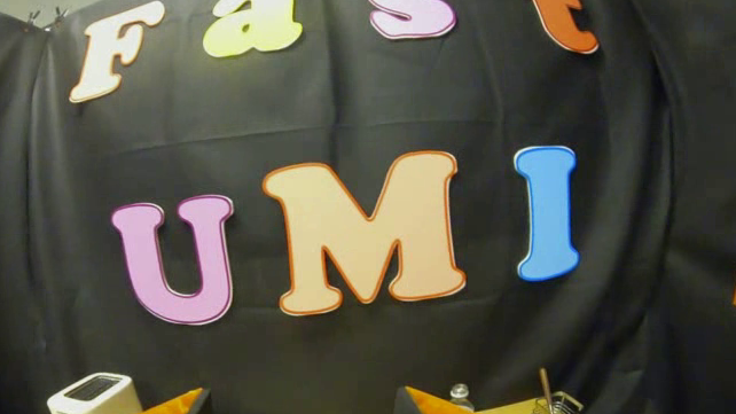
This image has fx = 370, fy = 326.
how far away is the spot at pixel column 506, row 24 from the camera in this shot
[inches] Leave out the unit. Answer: 27.1
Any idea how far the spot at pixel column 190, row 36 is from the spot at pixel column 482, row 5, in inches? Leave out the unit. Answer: 26.3
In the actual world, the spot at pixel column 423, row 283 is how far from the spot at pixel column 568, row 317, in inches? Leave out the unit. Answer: 14.1
